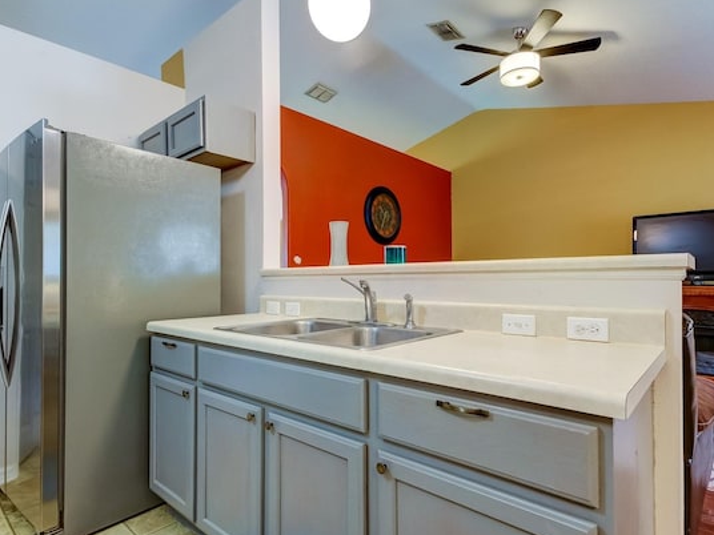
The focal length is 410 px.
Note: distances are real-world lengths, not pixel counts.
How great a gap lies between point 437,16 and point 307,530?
3.87 m

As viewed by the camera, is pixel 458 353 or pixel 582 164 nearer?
pixel 458 353

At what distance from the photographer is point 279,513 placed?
4.35 ft

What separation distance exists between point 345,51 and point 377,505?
13.4 ft

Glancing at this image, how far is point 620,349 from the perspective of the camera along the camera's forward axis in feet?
3.67

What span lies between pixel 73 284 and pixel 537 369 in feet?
6.05

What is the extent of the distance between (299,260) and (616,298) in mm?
3232

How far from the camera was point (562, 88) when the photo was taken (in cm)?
465

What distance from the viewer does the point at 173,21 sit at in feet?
9.79

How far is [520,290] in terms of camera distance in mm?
1432

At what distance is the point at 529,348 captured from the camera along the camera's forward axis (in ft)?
3.84

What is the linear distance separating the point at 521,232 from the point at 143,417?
16.8 ft

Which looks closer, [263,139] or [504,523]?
[504,523]

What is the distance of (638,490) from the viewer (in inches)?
42.3

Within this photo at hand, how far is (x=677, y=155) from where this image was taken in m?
4.34

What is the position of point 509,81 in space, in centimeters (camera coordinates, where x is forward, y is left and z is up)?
(347, -133, 161)

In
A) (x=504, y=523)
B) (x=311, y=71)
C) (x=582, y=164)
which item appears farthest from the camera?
(x=582, y=164)

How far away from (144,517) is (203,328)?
3.30 feet

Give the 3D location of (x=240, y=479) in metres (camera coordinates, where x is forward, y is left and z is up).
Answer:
(1.47, 0.41, -0.75)

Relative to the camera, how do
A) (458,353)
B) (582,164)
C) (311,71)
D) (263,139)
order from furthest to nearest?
(582,164), (311,71), (263,139), (458,353)

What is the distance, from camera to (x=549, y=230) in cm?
538

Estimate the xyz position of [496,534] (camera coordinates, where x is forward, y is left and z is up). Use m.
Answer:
(0.85, -0.30, -0.57)
